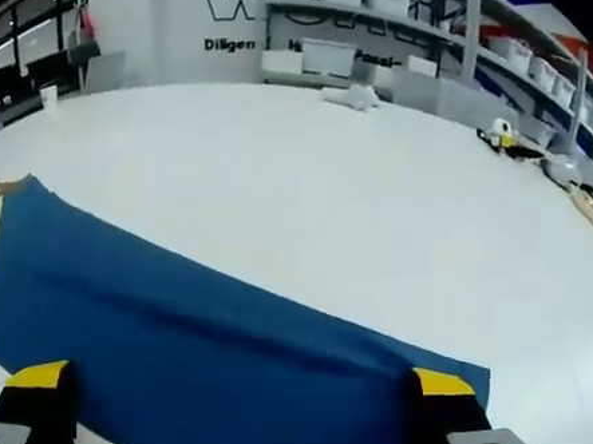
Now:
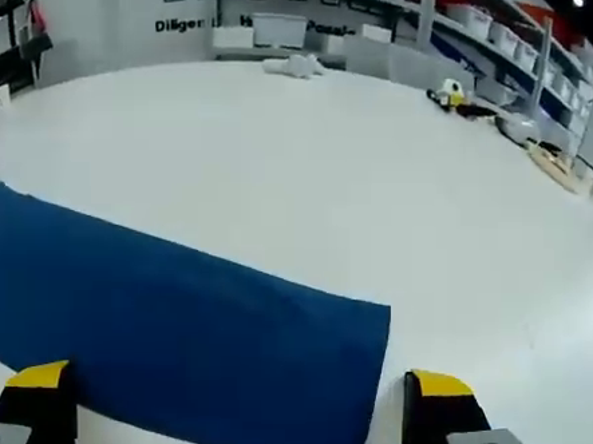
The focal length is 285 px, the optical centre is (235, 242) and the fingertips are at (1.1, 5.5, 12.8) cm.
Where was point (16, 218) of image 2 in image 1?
[58, 228]
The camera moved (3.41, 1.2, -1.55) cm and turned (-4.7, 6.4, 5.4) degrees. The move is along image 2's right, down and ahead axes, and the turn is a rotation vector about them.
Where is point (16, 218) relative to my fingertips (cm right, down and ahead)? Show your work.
Same point in image 1: (58, 228)
Lens distortion: too large to triangulate
Depth by eye ≈ 19.2 cm
Right of the camera ≈ -19.0 cm
Down from the camera ≈ -2.1 cm
Offset = (right, down, depth) - fingertips = (-19.0, -2.1, 19.2) - (1.1, 5.5, 12.8) = (-20.1, -7.6, 6.4) cm
Between the fingers? no
